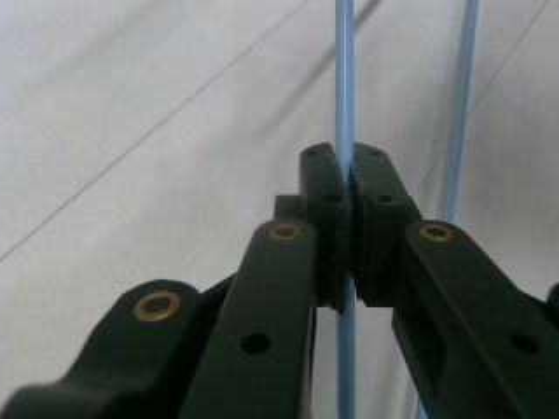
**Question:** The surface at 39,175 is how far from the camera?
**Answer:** 12.8 cm

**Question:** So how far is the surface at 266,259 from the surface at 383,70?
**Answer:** 13.3 cm

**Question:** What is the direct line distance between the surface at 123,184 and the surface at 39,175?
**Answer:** 2.5 cm

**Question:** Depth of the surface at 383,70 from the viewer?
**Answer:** 17.1 cm

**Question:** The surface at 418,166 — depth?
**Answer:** 16.1 cm

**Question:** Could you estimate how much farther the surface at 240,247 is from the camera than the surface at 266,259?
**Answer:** 6.3 cm

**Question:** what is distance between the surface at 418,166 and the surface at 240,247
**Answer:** 8.5 cm

